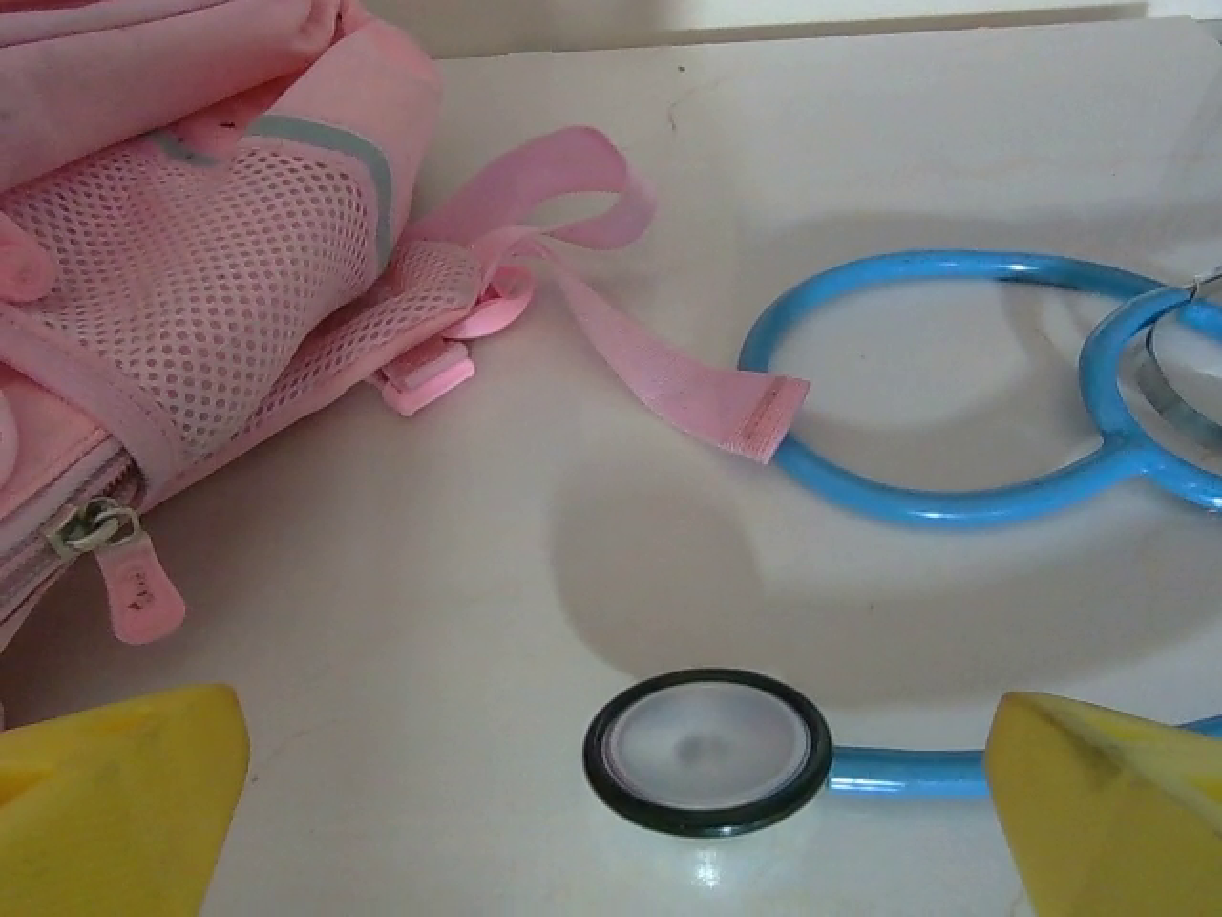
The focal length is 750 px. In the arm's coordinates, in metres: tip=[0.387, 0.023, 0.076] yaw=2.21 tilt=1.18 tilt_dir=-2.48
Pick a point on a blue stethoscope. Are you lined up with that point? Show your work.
Blue stethoscope: pixel (707, 749)
Where the gripper would land if lowered straight down: (632, 823)
Gap right in the picture ≈ 0.014 m
Gap up in the picture ≈ 0.016 m
Picture right, in the arm's axes = (cos(yaw), sin(yaw)) = (cos(2.21), sin(2.21)) = (-0.597, 0.803)
Picture up, in the arm's axes = (-sin(yaw), cos(yaw)) = (-0.803, -0.597)
Move = gap right · picture right + gap up · picture up = 0.014 · (-0.597, 0.803) + 0.016 · (-0.803, -0.597) = (-0.021, 0.002) m
Goal = tip + move = (0.387, 0.023) + (-0.021, 0.002) = (0.366, 0.025) m
Distance to move = √((-0.021)² + 0.002²) = 0.021 m
Lined up (within 0.02 m)? 0.021 ≥ 0.02, so no
